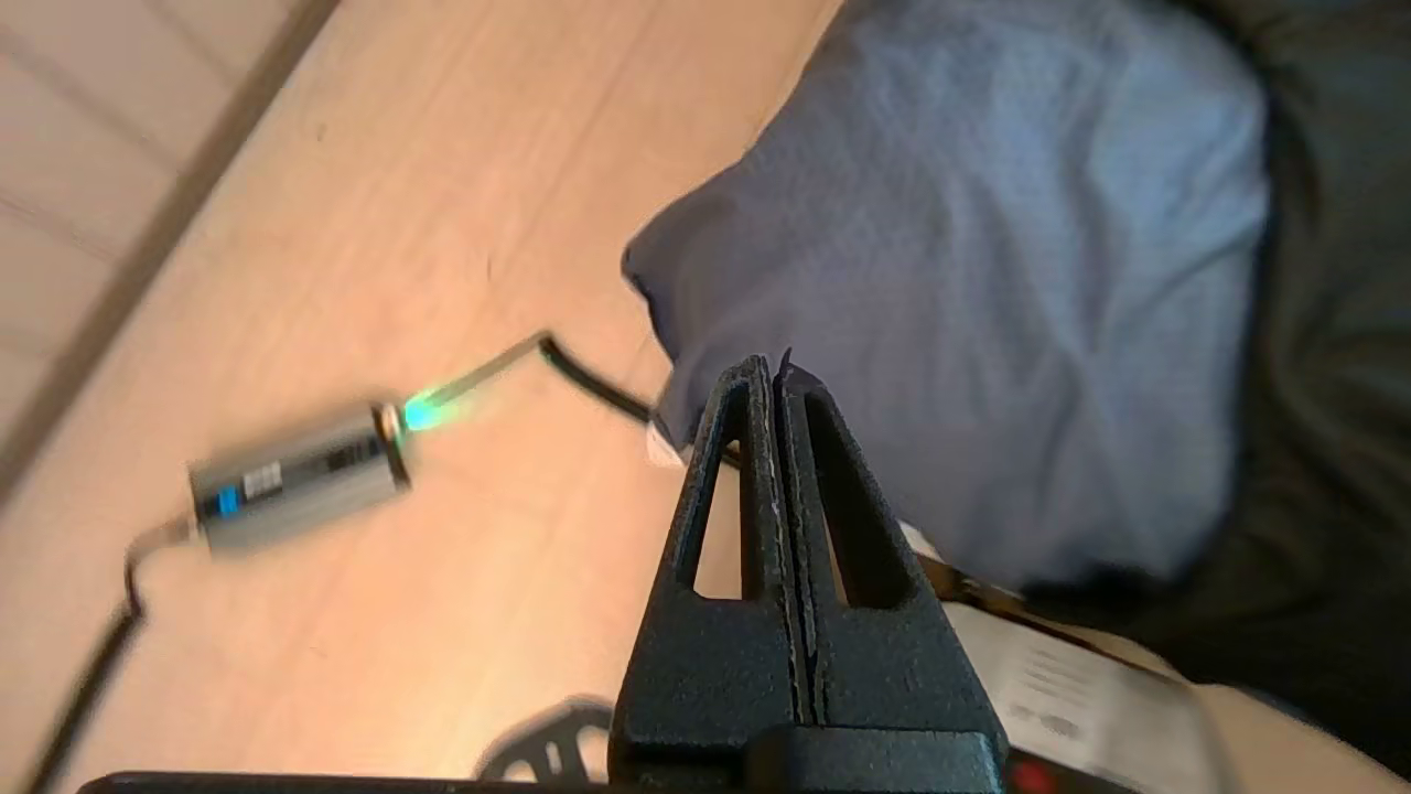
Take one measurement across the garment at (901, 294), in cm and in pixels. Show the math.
Actual span ≈ 35.3 cm
Edge pixels: (644, 294), (1250, 294)
Apparent span = 1250 - 644 = 606 px
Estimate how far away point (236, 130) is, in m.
0.90
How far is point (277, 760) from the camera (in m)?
0.86
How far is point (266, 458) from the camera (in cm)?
85.6
